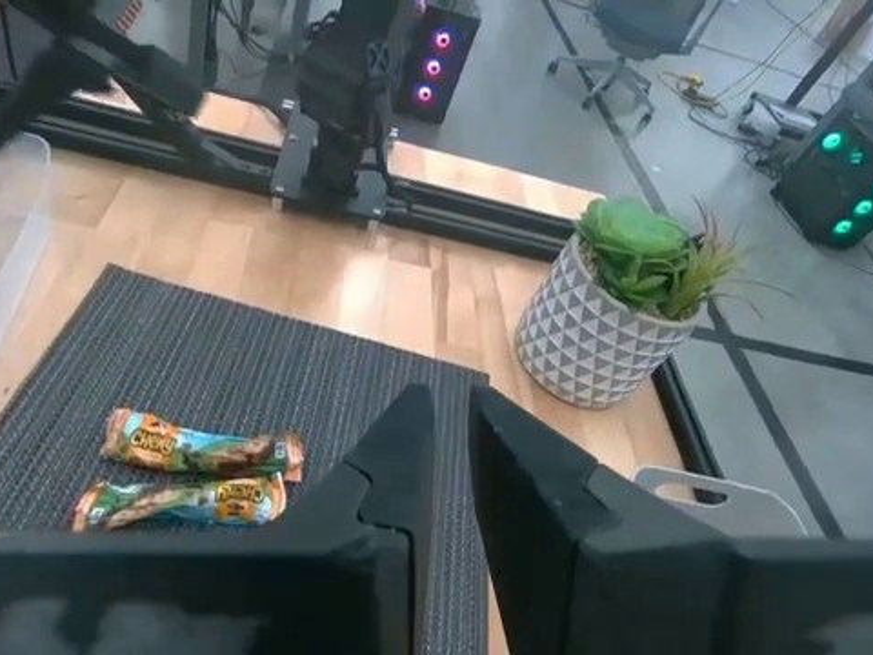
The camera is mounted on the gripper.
### Say whether the potted plant at (628, 288) is less than 310 mm from the pincer tips. Answer yes or no.
no

